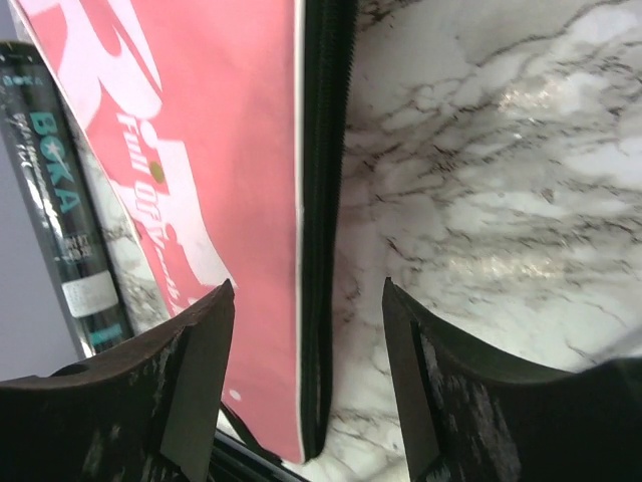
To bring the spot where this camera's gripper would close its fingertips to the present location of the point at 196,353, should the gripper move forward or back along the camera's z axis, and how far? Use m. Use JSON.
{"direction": "back", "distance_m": 0.046}

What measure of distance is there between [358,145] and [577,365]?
16.9cm

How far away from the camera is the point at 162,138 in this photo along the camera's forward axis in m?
0.180

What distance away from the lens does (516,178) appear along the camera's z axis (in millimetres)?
194

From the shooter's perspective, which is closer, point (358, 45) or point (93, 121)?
point (93, 121)

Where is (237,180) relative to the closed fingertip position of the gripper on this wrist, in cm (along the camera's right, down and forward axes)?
(-3.0, -4.6, 1.7)

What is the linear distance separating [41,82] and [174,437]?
1.698 feet

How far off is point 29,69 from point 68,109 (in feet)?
0.172

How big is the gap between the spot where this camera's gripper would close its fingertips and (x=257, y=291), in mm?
61

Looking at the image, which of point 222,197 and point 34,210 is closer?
point 222,197

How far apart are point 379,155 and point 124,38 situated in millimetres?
142

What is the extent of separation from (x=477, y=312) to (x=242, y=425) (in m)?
0.224

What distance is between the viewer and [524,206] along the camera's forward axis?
0.640ft

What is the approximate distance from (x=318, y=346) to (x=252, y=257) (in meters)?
0.071

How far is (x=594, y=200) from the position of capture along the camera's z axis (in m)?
0.176

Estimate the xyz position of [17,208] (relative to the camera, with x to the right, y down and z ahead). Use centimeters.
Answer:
(-42.7, -4.8, 54.3)

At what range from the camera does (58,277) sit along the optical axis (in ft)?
1.538

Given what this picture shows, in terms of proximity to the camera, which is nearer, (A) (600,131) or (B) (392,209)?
(A) (600,131)

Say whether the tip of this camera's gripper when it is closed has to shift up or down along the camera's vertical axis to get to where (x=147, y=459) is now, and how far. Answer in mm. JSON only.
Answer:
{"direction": "down", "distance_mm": 22}

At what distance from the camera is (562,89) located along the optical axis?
0.567 ft

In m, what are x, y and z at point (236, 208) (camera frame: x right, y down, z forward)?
(-0.039, -0.015, 0.176)

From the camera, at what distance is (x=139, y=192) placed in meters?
0.213

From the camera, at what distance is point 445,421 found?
0.073 m

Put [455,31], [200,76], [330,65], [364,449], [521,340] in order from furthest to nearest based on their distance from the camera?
[364,449]
[521,340]
[455,31]
[200,76]
[330,65]

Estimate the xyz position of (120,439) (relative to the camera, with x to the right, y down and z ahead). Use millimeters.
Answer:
(-34, 33, 66)

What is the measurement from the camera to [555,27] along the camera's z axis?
0.169 meters

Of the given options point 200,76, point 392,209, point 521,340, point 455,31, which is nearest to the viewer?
point 200,76
